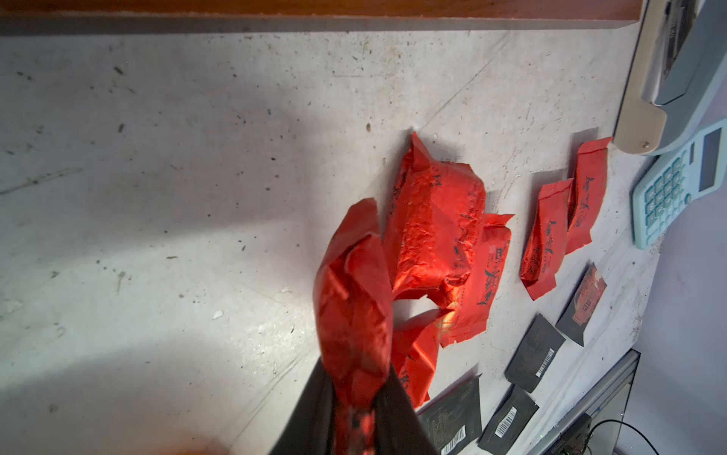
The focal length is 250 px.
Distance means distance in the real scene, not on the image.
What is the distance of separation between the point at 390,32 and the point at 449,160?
8.3cm

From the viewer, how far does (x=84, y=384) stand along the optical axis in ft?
0.361

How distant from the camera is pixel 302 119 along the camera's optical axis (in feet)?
0.417

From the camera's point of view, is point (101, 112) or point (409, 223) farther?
point (409, 223)

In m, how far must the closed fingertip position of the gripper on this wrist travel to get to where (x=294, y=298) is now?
0.063

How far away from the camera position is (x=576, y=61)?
21.9 cm

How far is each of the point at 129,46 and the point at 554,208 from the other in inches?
11.84

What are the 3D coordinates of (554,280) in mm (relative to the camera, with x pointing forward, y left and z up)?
(267, -207, -55)

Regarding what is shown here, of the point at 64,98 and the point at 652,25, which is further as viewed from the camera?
the point at 652,25

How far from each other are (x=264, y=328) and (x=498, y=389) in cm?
28.1

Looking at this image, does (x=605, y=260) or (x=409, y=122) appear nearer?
(x=409, y=122)

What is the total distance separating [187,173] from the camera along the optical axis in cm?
11.0

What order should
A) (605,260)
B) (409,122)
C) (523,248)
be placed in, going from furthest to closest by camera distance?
1. (605,260)
2. (523,248)
3. (409,122)

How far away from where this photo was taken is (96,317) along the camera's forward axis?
0.351 feet

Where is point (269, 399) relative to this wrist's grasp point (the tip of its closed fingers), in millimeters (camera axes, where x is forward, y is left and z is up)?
(57, 52, -47)

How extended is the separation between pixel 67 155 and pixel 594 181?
1.236ft

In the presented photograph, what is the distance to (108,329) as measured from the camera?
11.0cm

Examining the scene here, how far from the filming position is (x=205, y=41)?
103 millimetres

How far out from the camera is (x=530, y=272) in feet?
0.802

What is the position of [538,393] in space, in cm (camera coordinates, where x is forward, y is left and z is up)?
(34.1, -24.3, -21.2)

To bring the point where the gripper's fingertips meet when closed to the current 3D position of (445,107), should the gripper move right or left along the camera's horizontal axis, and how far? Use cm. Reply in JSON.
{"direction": "right", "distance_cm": 5.7}

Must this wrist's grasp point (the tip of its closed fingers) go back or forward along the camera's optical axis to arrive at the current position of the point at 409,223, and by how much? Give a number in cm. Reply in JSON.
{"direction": "forward", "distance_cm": 4.8}

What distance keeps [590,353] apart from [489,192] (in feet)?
1.294

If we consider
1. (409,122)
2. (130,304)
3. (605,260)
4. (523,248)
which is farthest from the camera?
(605,260)

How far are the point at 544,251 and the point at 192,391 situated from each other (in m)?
0.284

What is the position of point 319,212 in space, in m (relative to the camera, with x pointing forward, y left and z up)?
(0.142, 0.021, 0.006)

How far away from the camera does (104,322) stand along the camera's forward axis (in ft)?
0.356
